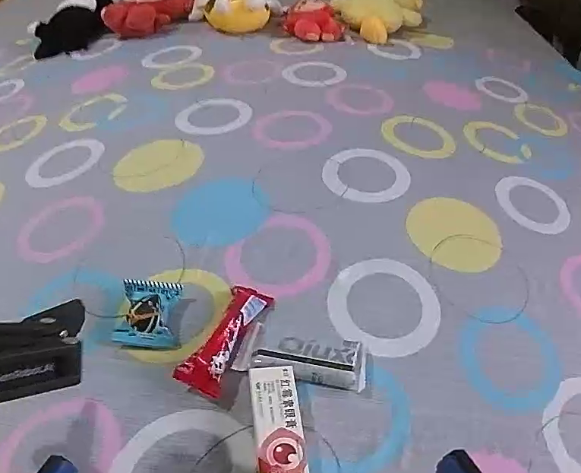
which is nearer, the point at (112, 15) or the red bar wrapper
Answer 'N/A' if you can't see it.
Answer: the red bar wrapper
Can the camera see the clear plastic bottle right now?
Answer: no
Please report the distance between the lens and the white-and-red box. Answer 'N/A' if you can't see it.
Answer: about 298 millimeters
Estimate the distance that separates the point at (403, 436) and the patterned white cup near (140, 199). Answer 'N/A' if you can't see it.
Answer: N/A
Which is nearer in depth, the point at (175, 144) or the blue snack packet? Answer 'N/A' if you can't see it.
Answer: the blue snack packet
